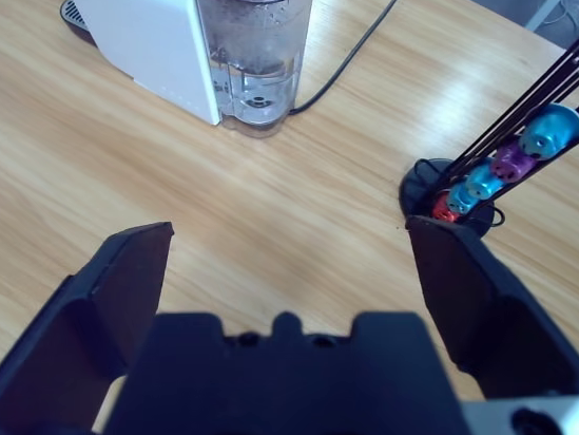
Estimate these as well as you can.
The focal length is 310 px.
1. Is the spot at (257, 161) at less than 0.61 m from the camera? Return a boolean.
True
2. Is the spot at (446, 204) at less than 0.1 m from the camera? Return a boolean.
False
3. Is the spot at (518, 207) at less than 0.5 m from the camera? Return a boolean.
True
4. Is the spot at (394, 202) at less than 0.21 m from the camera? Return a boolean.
False
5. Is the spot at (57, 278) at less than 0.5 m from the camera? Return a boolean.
True
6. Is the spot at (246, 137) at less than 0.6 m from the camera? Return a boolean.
True
